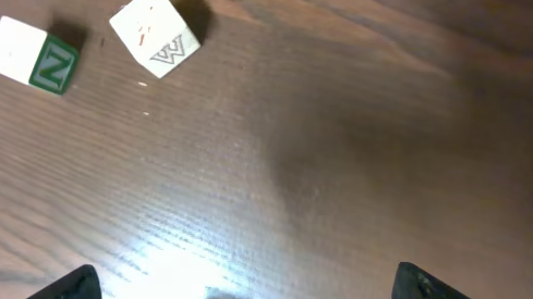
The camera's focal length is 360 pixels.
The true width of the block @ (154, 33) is 3.1 centimetres.
